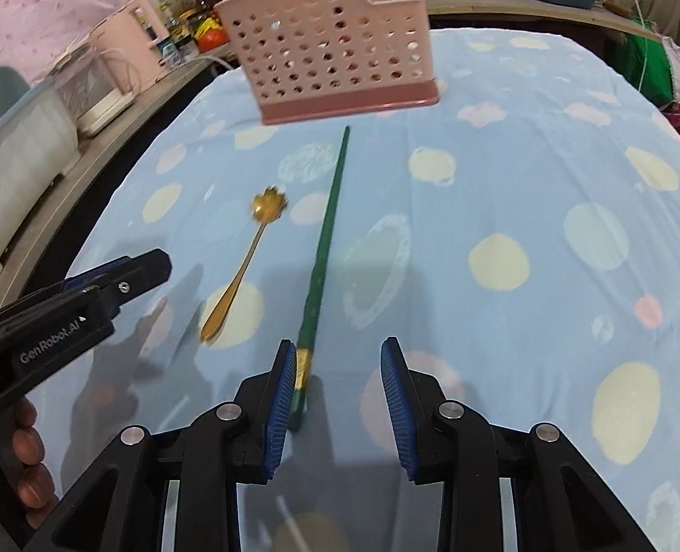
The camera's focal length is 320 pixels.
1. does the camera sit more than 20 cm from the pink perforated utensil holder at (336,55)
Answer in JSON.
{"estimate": true}
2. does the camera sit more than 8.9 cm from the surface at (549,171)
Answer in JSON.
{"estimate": true}
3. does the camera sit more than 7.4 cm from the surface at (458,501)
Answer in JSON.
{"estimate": false}
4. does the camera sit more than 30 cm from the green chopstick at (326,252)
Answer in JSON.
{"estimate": false}
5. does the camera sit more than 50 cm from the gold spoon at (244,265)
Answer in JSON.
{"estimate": false}
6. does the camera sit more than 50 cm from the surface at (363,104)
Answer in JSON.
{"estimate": false}
